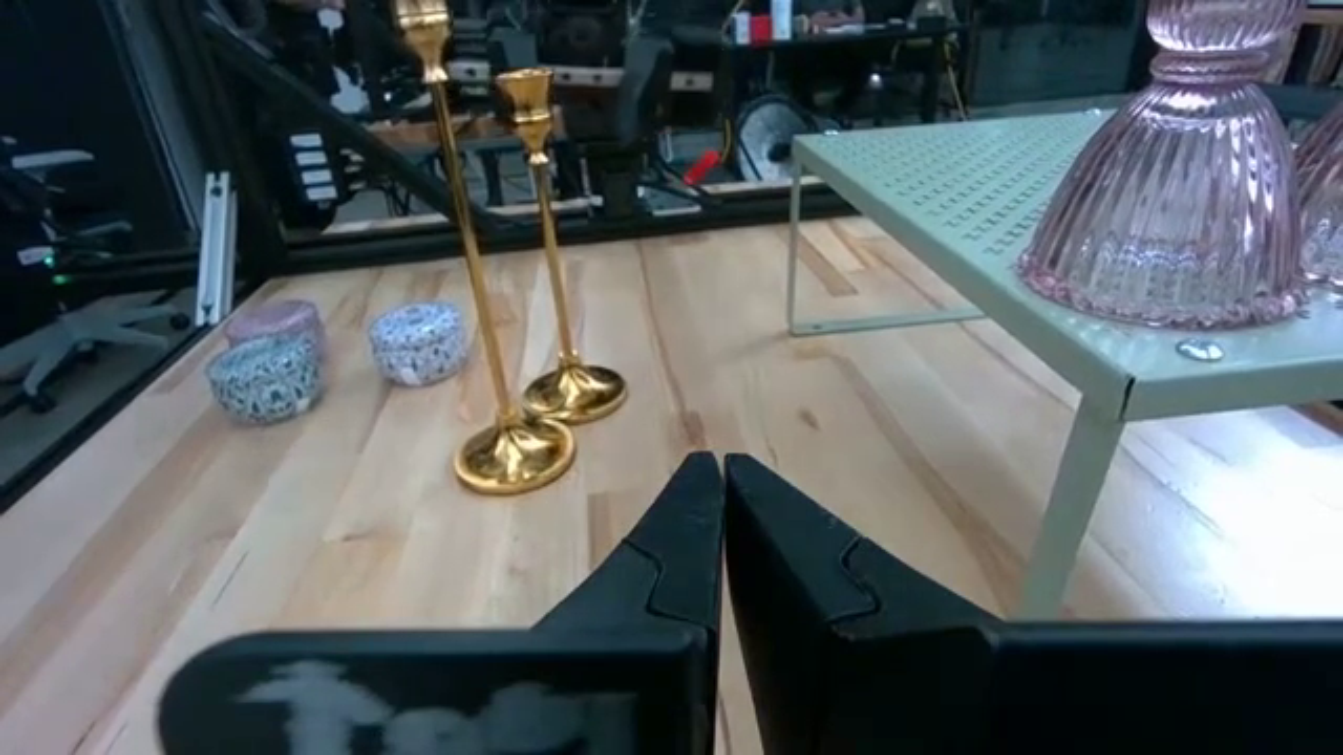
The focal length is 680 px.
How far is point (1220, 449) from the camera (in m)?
0.35
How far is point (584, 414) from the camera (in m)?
0.41
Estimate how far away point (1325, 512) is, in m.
0.30
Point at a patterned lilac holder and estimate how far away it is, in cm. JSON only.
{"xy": [416, 336], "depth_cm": 44.2}
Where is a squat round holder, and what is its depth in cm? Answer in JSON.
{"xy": [263, 374], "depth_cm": 41.4}
